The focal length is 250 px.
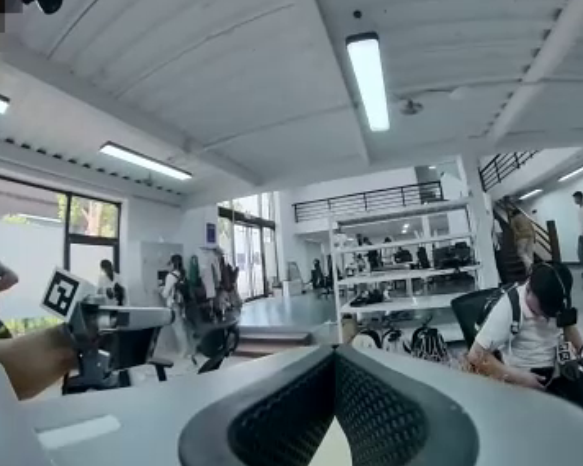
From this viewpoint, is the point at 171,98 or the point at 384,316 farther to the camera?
the point at 384,316

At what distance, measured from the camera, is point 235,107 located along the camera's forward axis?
2.362m

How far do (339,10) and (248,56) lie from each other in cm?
77.9

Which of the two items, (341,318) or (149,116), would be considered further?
(341,318)

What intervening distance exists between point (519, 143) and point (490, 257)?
6.151 ft

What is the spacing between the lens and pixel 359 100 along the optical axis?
2.128 metres

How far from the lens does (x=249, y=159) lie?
3.631 meters

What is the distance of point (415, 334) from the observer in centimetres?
252.9

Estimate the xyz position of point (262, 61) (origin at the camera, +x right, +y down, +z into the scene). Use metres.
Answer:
(-0.269, -1.366, 1.755)

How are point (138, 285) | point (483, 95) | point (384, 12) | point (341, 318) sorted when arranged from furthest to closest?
point (138, 285) → point (341, 318) → point (483, 95) → point (384, 12)

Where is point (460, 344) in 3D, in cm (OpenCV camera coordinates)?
(206.4, 143.3, 250.0)

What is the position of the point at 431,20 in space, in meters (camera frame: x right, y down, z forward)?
(0.942, -1.542, 1.244)

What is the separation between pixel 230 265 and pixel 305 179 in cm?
260.7

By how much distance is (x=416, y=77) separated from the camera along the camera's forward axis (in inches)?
74.23

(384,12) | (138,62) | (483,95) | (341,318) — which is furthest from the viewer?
(341,318)

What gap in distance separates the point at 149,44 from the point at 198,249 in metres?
4.402

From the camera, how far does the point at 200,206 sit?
4852 millimetres

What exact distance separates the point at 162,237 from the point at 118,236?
0.817 m

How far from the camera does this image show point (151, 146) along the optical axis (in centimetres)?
301.8

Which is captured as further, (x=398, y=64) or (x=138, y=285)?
(x=138, y=285)

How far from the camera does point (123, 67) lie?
1.632m

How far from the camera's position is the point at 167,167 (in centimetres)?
275.4

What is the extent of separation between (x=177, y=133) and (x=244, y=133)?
2.574 ft
